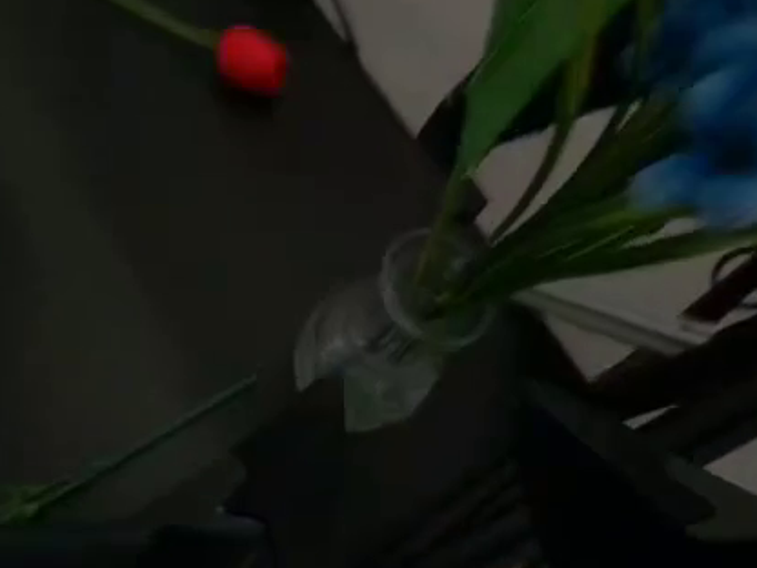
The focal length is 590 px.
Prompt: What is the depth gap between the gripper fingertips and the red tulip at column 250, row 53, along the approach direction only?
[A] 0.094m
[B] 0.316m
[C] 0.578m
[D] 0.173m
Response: [B] 0.316m

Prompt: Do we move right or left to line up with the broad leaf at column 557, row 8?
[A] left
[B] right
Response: [B] right

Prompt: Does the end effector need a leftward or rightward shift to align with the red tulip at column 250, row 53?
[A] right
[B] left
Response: [B] left

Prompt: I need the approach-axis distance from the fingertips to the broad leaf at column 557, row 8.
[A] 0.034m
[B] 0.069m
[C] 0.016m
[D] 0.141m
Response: [B] 0.069m

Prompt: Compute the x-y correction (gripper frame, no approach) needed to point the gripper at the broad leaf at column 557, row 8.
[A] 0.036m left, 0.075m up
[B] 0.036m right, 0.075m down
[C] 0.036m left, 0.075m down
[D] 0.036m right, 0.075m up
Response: [D] 0.036m right, 0.075m up

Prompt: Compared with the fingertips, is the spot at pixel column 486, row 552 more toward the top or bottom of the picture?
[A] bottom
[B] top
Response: [A] bottom

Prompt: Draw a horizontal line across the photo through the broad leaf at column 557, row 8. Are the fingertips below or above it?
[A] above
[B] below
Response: [B] below

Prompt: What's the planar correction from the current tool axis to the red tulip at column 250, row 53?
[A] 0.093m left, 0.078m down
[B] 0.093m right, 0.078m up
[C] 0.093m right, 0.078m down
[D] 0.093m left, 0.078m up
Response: [D] 0.093m left, 0.078m up

